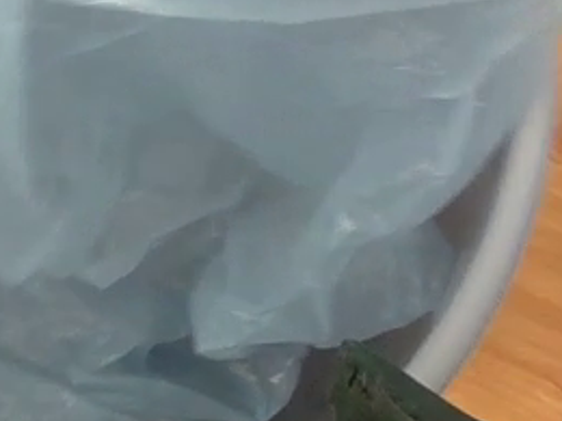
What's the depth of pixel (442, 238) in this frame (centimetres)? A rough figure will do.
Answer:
approximately 21 centimetres
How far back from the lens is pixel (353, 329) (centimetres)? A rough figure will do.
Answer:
approximately 20 centimetres
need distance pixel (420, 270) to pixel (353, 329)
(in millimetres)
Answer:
approximately 19 millimetres
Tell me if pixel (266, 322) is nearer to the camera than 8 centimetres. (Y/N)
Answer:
N
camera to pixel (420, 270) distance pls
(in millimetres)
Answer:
approximately 205 millimetres
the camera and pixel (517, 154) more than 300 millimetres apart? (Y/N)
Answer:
N
